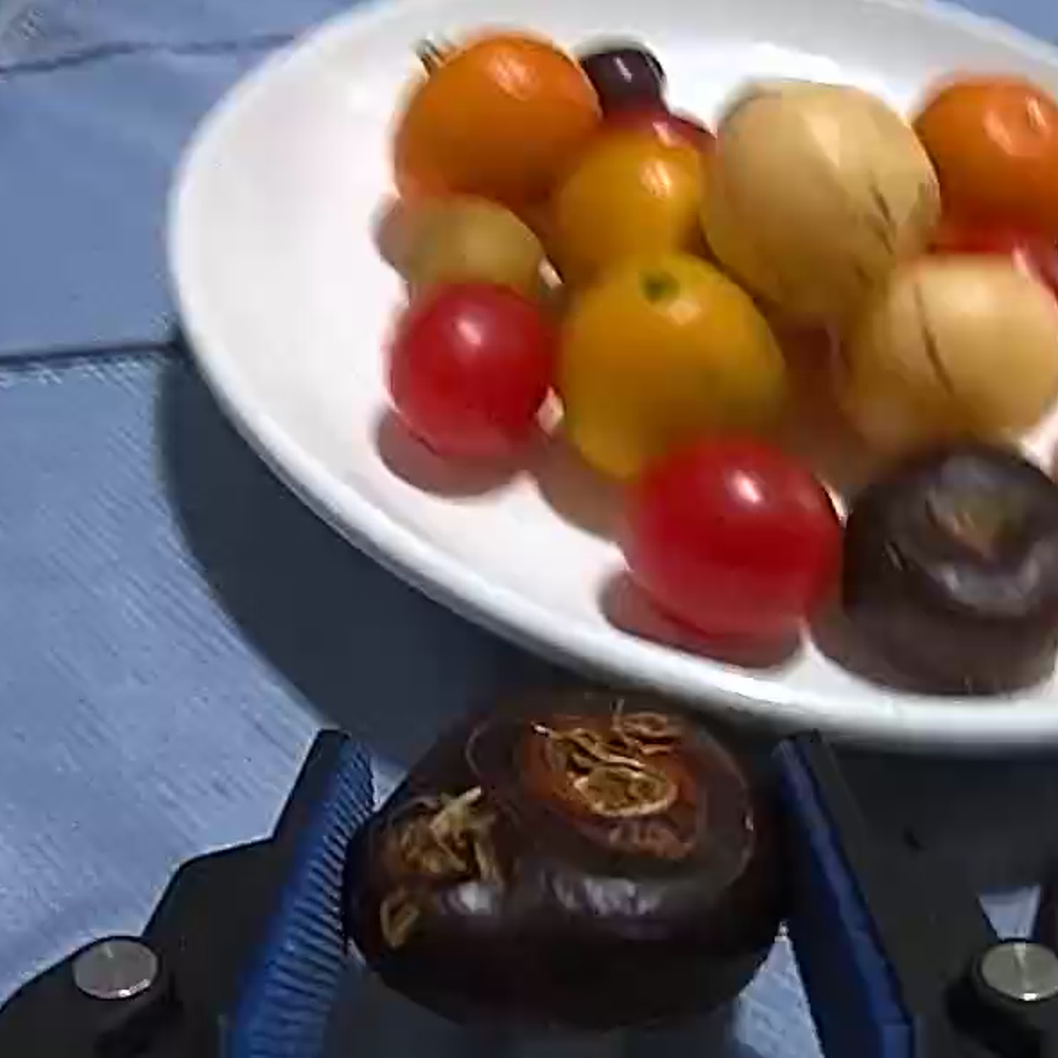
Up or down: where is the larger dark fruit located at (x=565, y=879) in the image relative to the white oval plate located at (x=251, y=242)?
down
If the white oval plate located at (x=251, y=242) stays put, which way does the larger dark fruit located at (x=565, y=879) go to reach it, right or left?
left
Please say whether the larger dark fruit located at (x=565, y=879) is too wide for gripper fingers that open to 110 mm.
no
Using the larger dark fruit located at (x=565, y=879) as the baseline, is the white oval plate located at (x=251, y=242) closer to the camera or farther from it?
farther
